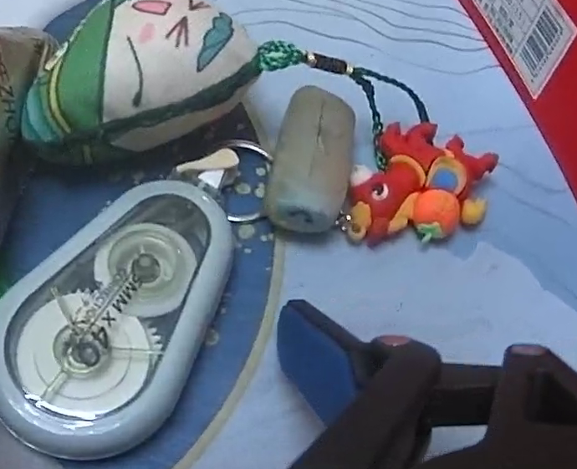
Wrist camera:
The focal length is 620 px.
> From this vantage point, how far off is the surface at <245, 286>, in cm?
17.7
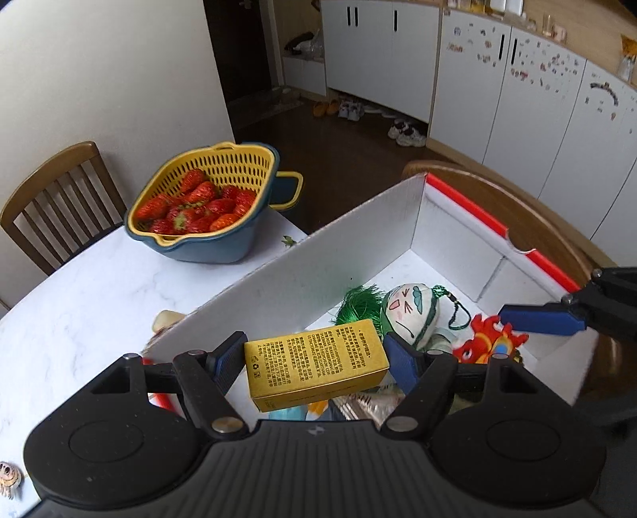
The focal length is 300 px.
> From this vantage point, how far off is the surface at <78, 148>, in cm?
65.9
